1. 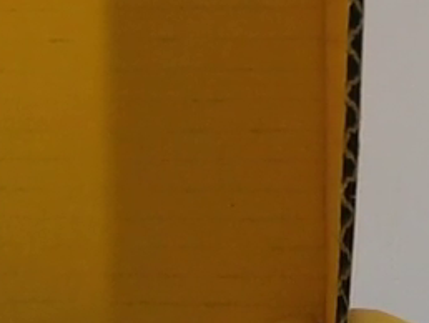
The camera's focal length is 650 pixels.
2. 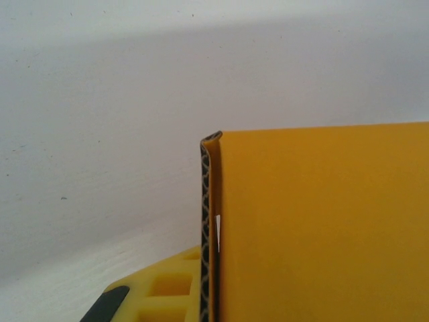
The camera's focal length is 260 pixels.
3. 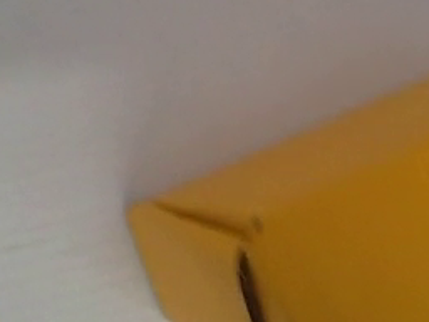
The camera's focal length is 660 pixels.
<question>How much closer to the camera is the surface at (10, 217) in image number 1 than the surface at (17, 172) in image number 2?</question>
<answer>4.4 centimetres</answer>
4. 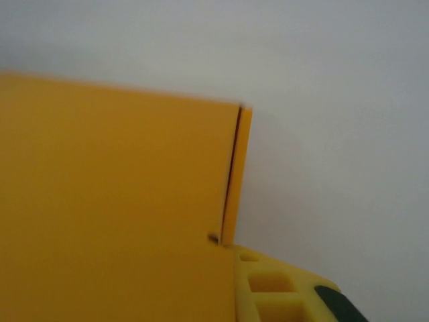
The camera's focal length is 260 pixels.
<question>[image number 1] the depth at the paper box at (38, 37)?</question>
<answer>8.5 centimetres</answer>
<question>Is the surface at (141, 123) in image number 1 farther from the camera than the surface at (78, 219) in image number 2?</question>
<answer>Nope</answer>
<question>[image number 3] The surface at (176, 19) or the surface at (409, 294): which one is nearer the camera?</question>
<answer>The surface at (409, 294)</answer>
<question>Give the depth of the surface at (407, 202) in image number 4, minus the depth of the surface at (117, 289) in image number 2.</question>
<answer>9.3 centimetres</answer>
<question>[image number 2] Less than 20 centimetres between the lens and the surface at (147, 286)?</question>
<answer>Yep</answer>
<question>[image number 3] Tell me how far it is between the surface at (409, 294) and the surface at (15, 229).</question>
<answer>12.8 centimetres</answer>
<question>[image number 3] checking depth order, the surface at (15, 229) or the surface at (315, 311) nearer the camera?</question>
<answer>The surface at (315, 311)</answer>
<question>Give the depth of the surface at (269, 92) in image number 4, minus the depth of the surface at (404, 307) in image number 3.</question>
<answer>8.0 centimetres</answer>
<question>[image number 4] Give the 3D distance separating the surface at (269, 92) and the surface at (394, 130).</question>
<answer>9.6 centimetres</answer>
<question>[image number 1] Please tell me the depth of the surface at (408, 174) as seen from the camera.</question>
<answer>35.4 centimetres</answer>
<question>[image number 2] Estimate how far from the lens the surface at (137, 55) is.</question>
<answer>17.9 centimetres</answer>
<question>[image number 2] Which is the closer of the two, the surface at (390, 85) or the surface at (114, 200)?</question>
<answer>The surface at (114, 200)</answer>
